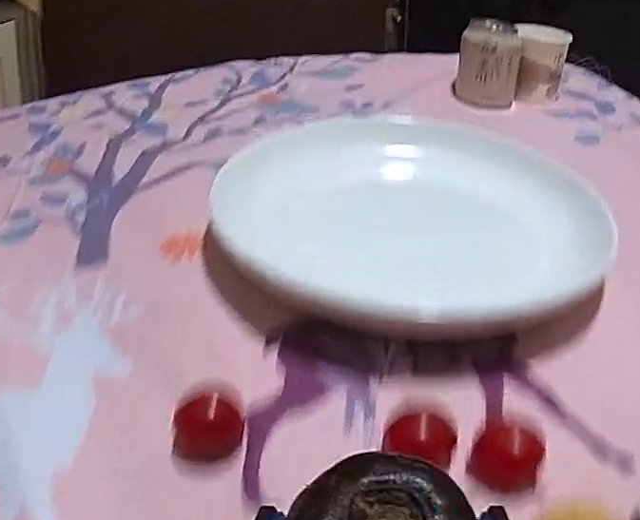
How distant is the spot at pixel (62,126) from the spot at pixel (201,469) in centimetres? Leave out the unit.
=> 46.0
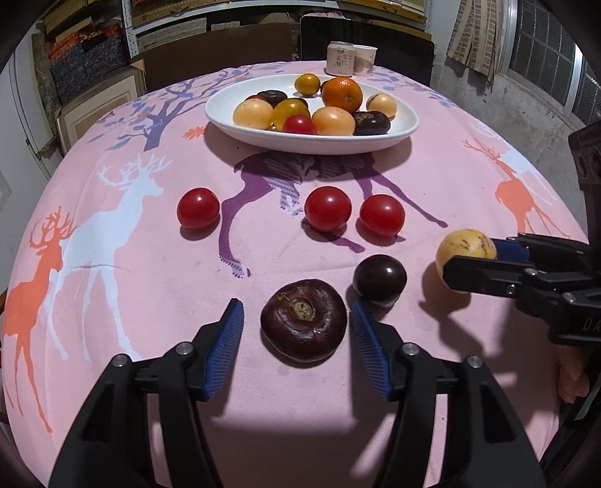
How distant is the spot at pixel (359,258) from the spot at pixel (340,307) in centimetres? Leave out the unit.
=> 4.6
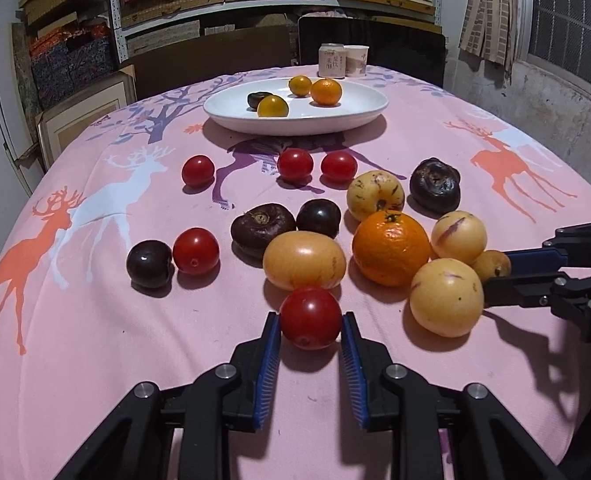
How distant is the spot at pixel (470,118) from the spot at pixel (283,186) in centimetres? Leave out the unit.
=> 40.6
